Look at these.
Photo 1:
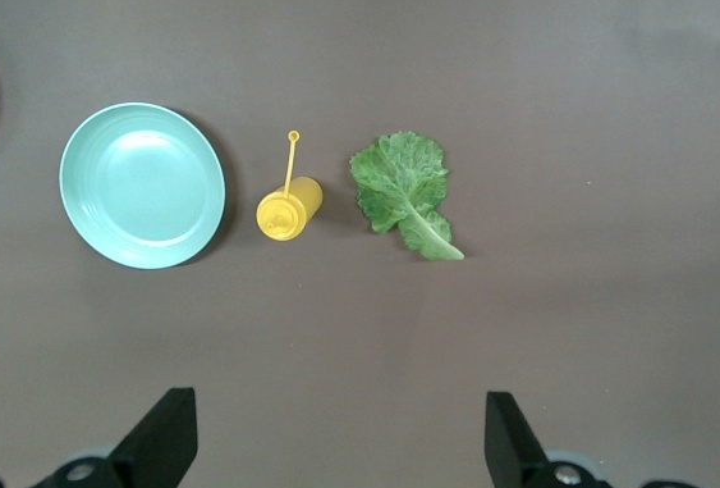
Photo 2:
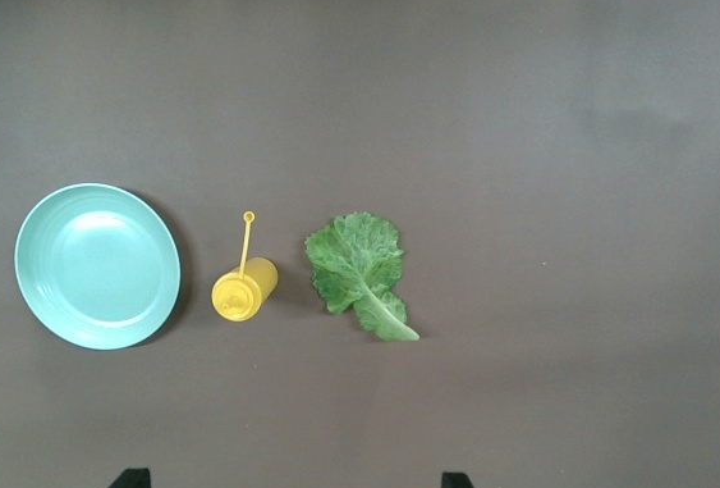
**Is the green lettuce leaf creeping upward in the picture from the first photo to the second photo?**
no

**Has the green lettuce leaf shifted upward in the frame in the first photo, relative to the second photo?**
yes

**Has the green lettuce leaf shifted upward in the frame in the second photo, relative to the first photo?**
no

